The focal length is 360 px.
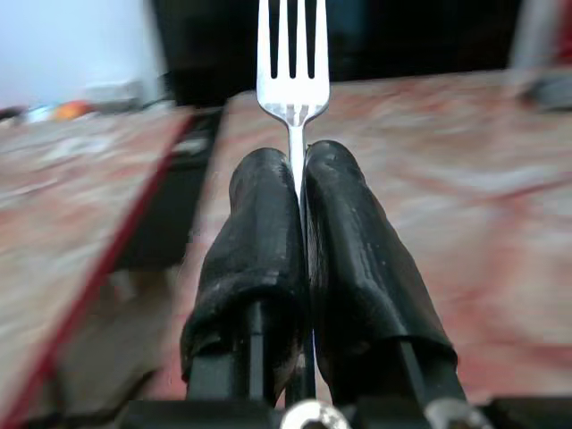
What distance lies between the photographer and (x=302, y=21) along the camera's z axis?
0.115 metres

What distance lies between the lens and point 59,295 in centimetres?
28.8

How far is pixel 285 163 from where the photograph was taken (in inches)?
3.68

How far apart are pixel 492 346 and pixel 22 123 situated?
1027 mm

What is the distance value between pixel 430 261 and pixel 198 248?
185 mm

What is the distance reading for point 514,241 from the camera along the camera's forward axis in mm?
279

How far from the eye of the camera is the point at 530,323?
212mm

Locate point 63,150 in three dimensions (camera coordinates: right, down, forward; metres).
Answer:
(-0.381, -0.103, 0.624)

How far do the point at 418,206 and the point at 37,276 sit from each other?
0.349 metres

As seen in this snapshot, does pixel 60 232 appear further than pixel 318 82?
Yes

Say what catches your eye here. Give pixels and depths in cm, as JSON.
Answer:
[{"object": "fork", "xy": [293, 91], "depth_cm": 11.4}]

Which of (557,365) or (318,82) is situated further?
(557,365)

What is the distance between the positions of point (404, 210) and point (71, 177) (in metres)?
0.438

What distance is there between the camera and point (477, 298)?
0.763 ft

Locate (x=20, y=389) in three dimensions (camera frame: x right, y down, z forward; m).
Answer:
(-0.162, 0.112, 0.222)

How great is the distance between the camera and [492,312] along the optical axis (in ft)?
0.729

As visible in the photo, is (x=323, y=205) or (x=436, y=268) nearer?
(x=323, y=205)

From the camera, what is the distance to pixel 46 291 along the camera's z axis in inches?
11.49
